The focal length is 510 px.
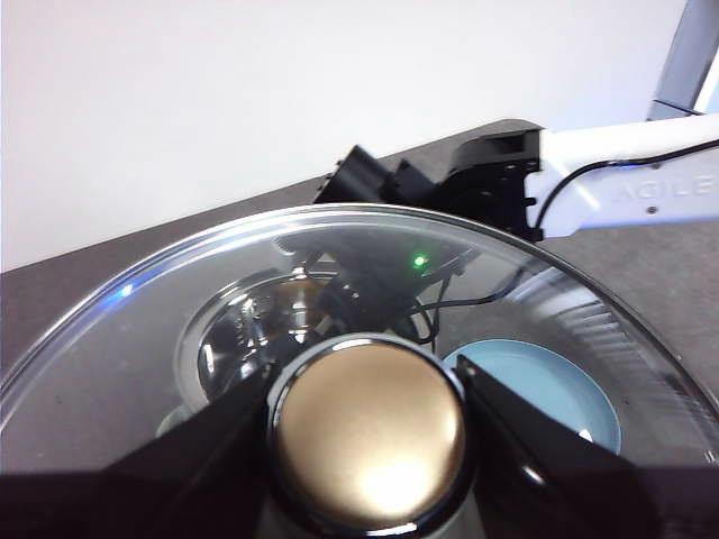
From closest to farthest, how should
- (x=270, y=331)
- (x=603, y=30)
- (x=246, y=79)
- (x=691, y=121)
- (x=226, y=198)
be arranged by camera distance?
1. (x=270, y=331)
2. (x=691, y=121)
3. (x=246, y=79)
4. (x=226, y=198)
5. (x=603, y=30)

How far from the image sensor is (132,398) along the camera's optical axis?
0.176 meters

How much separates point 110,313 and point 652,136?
1.025ft

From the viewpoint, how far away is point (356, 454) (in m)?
0.096

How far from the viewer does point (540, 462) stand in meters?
0.081

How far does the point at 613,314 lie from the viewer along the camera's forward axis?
179 mm

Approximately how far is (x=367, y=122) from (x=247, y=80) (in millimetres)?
269

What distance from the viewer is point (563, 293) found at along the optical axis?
0.617ft

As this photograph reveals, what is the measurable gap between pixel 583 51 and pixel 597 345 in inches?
51.20

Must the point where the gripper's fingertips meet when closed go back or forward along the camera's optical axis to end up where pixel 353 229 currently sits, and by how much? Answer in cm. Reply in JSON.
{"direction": "forward", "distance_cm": 6.8}

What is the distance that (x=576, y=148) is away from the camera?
0.325 meters

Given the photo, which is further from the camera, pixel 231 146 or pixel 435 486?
pixel 231 146

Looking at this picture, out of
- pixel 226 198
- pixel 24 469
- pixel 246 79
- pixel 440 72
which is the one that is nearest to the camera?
pixel 24 469

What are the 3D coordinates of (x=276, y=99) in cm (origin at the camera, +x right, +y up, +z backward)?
(-15.5, 29.3, -87.6)

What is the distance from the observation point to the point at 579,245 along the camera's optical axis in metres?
0.824

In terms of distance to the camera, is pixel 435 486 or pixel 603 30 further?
pixel 603 30

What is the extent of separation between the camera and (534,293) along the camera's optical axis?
0.195 meters

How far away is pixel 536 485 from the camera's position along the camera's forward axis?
81 millimetres

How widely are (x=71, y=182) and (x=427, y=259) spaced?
74.2cm

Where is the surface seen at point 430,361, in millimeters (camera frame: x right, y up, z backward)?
(13, -19, -109)

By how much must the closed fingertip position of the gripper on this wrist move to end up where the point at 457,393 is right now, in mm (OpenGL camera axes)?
(19, 1, 26)

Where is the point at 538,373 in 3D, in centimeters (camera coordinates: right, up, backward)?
(19.6, -11.9, -58.7)

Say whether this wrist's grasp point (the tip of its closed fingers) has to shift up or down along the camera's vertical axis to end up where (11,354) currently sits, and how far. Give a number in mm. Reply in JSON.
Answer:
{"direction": "down", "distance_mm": 81}

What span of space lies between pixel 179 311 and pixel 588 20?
1321 millimetres

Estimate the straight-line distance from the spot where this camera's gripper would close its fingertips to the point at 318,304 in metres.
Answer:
0.077

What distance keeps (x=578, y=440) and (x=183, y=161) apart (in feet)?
2.814
